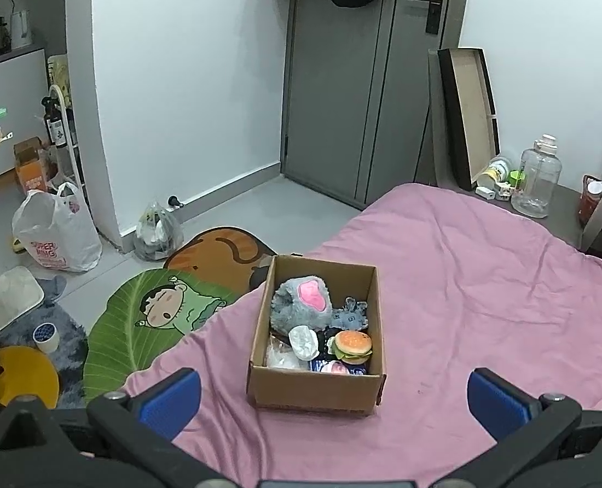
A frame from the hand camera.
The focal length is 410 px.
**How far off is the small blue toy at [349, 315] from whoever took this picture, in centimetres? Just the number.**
58.2

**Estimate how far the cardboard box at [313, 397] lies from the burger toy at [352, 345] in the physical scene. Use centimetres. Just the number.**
9.0

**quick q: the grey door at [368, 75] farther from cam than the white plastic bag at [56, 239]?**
yep

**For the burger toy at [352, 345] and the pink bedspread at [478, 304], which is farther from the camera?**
pink bedspread

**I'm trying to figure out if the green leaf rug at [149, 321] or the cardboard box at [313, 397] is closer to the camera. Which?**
cardboard box

